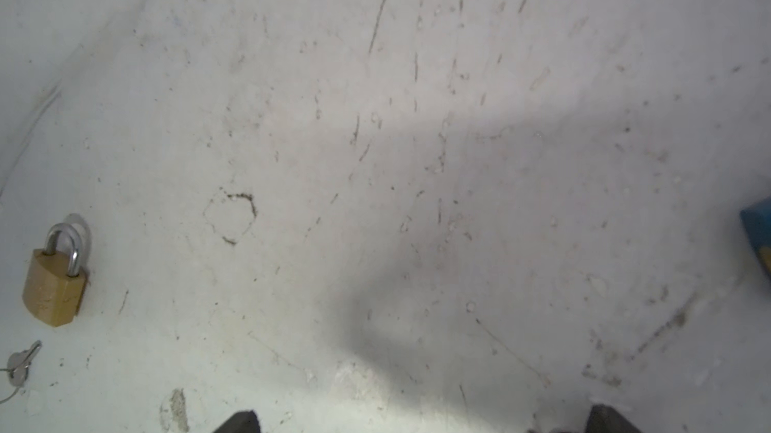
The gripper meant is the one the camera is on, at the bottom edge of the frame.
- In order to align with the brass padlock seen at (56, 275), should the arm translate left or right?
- Easy: left.
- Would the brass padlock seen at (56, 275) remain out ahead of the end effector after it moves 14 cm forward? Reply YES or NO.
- NO
